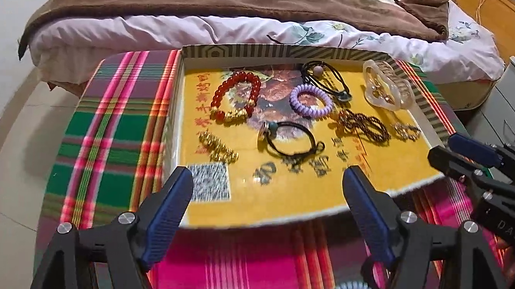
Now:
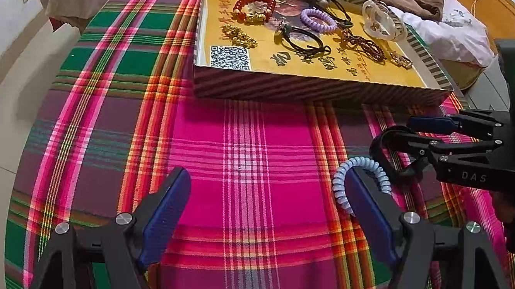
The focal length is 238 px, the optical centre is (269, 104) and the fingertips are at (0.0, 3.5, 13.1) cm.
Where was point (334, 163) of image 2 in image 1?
out of view
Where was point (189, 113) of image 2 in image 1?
[171, 254]
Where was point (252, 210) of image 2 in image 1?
out of view
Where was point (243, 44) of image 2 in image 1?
[222, 159]
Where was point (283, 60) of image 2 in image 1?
[267, 175]
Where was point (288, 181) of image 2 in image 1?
out of view
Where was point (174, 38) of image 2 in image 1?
[149, 153]
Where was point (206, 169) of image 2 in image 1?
out of view
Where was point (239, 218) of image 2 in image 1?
out of view
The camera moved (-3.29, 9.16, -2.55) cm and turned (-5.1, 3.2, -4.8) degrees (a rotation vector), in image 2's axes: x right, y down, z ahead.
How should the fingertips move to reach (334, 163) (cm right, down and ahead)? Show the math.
Same point in image 1: out of view, so can't triangulate
Depth by eye ≈ 18.3 cm
Right of the camera ≈ 5.2 cm
Down from the camera ≈ 4.7 cm
From the fingertips = (right, down, depth) - fingertips = (5.2, 4.7, 18.3) - (0.0, 3.5, 13.1) = (5.2, 1.2, 5.2) cm
Between the fingers? no
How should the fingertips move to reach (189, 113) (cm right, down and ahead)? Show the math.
Same point in image 1: (171, 254)
Lens distortion: too large to triangulate
Depth by eye ≈ 18.1 cm
Right of the camera ≈ -6.3 cm
Down from the camera ≈ 0.7 cm
From the fingertips = (right, down, depth) - fingertips = (-6.3, 0.7, 18.1) - (0.0, 3.5, 13.1) = (-6.3, -2.8, 5.0) cm
Between the fingers? no
